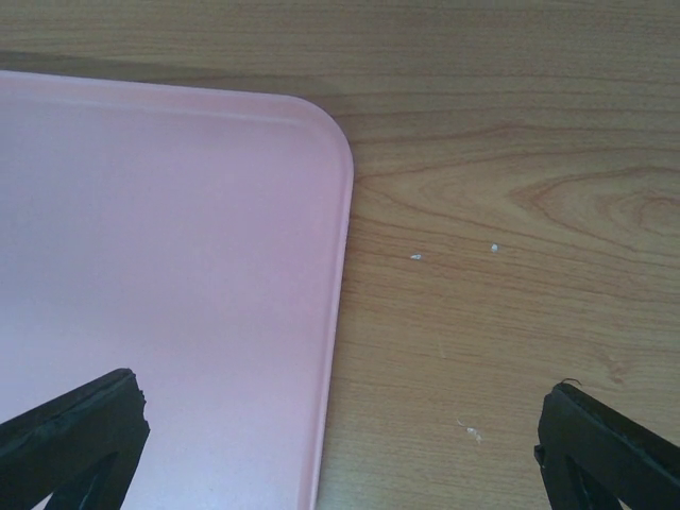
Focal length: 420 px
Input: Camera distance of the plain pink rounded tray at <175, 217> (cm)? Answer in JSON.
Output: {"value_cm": 19.8}
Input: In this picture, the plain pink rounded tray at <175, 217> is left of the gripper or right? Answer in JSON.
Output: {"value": "left"}
